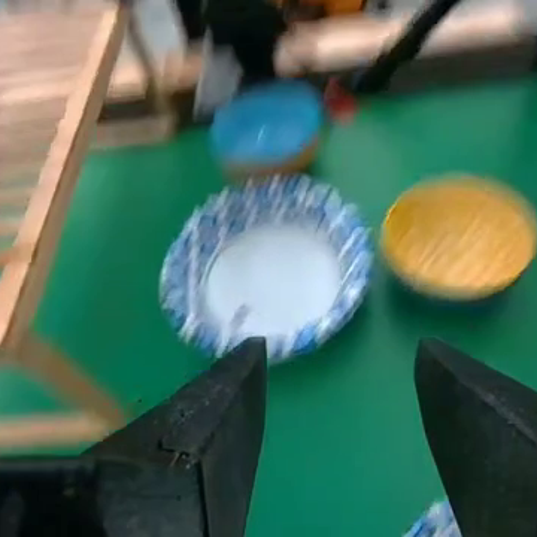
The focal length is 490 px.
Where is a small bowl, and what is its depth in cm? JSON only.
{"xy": [266, 129], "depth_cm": 54.5}
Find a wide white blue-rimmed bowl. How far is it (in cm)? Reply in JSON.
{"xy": [269, 260], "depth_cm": 46.8}
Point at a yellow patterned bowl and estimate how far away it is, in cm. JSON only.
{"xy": [461, 224], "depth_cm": 44.0}
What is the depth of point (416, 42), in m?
0.559
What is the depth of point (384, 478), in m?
0.347
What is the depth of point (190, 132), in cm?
60.9
